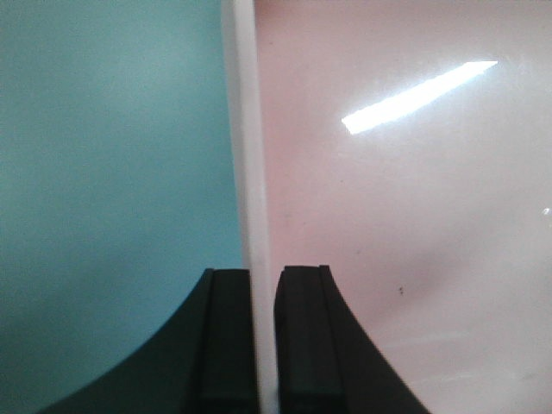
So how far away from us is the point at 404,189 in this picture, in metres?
0.192 metres

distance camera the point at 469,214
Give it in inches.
7.8 inches

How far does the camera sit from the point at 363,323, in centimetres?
19.5 centimetres

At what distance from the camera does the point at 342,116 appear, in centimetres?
18.9 centimetres

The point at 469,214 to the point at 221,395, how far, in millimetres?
162 millimetres

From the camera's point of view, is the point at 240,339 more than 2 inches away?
Yes

